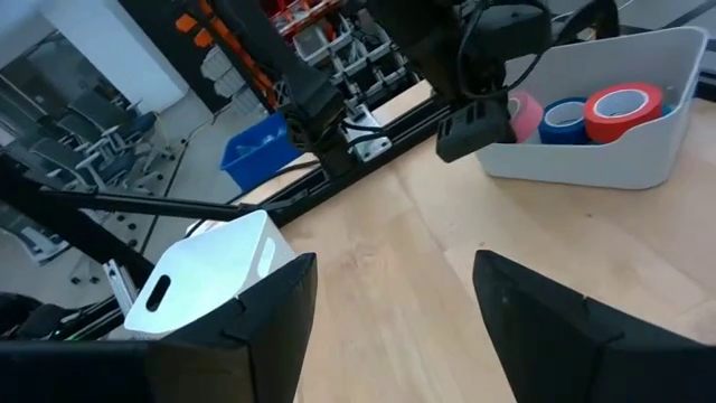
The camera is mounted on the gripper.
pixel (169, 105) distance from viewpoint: 473.8 centimeters.
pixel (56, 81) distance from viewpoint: 430.7 centimeters.
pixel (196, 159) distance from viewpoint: 370.4 centimeters.
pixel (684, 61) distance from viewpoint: 34.5 centimeters.
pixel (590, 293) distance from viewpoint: 28.7 centimeters.
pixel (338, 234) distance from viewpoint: 49.5 centimeters.
